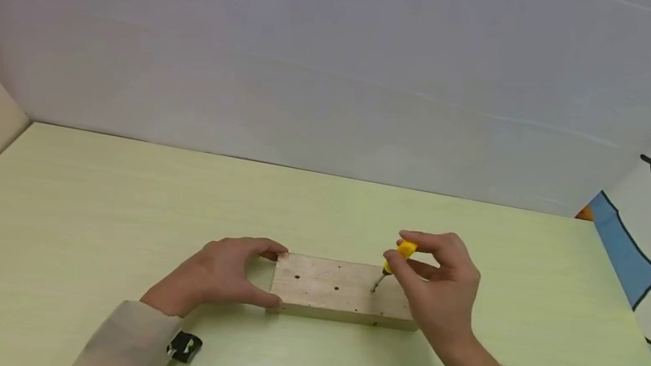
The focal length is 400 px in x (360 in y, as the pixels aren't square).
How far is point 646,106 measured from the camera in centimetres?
54.4

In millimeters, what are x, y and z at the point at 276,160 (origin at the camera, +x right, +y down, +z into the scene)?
(-80, -40, 671)

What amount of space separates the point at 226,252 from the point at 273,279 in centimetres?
7.5

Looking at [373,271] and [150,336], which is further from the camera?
[373,271]

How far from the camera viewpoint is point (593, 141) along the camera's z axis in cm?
61.1

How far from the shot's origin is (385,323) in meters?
0.504

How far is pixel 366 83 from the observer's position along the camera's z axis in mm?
559

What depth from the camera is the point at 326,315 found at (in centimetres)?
50.0

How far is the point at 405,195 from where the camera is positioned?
0.694m

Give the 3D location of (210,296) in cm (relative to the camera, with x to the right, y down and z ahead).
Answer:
(-12.1, 13.4, 43.4)

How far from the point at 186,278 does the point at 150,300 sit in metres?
0.039

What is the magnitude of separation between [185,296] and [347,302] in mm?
190

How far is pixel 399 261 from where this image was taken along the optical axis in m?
0.393

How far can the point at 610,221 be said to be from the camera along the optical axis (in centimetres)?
66.5

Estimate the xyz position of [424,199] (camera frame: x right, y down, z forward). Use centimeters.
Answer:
(17.7, 3.2, 70.1)

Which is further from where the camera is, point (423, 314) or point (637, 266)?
point (637, 266)

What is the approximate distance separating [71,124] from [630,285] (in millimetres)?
937

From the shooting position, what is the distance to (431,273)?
428mm

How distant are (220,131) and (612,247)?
693mm

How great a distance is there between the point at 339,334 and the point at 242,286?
0.494 ft
